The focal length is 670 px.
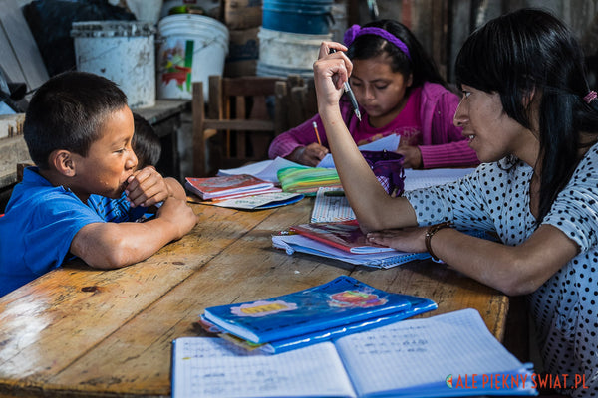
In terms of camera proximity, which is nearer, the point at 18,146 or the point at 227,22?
the point at 18,146

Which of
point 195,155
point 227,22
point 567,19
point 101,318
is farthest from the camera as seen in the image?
point 227,22

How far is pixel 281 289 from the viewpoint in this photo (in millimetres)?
1276

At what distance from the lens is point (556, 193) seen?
56.7 inches

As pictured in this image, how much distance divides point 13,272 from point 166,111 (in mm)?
2963

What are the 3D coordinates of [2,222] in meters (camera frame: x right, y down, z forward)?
(-0.69, 0.05, 1.55)

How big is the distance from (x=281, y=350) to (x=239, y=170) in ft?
4.94

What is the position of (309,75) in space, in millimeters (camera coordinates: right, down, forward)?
(74, -883, 4750)

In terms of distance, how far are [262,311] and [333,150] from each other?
678 millimetres

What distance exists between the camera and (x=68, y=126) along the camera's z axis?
162cm

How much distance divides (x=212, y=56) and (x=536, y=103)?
12.6 ft

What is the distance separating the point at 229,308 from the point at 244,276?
9.4 inches

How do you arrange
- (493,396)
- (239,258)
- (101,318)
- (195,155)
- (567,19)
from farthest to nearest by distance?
(567,19) > (195,155) > (239,258) > (101,318) > (493,396)

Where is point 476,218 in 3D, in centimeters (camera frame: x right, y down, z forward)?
(45, 5, 168)

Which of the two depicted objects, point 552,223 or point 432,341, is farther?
point 552,223

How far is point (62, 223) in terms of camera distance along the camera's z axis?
1457 mm

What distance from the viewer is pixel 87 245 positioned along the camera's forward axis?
1407 millimetres

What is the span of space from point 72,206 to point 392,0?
4.44 meters

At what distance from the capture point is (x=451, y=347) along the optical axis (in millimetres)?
1009

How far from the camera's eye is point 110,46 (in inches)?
166

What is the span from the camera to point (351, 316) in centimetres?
108

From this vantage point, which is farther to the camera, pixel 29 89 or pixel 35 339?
pixel 29 89

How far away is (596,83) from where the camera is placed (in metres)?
4.25
